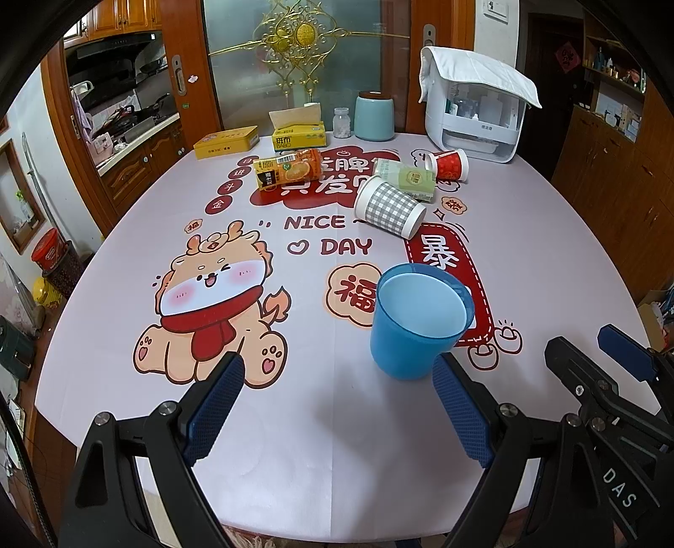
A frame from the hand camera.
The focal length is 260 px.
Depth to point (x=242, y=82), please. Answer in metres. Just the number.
0.586
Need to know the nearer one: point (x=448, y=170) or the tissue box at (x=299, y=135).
point (x=448, y=170)
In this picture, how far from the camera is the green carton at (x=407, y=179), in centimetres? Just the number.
38.8
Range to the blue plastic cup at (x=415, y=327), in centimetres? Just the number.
16.4
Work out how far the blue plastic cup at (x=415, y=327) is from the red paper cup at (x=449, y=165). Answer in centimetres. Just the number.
42.3
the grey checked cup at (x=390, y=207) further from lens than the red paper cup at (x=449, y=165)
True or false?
false
